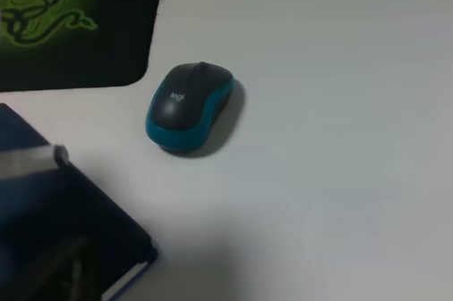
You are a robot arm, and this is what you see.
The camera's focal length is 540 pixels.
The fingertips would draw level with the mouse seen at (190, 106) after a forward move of 31 cm.
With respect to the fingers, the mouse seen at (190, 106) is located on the left.
